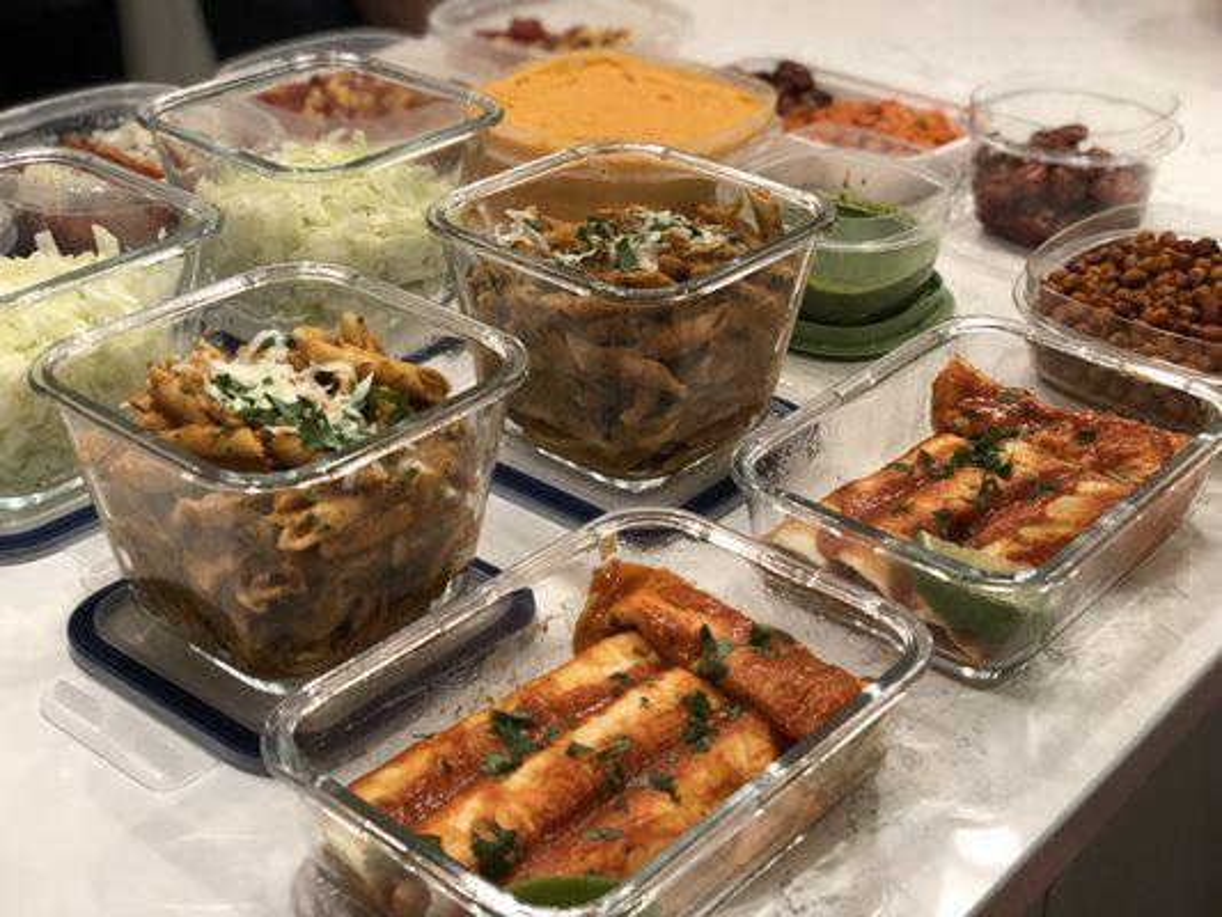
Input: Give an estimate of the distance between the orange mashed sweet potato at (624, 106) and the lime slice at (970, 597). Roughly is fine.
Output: Approximately 0.43 m.
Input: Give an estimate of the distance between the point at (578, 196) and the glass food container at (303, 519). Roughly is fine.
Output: Approximately 0.27 m.
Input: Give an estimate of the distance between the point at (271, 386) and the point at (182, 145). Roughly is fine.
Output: Approximately 0.23 m.
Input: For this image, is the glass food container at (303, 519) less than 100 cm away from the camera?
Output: yep
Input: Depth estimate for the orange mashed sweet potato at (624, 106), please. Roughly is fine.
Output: 1.22 m.
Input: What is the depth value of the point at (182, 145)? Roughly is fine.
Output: 1.07 m or so.
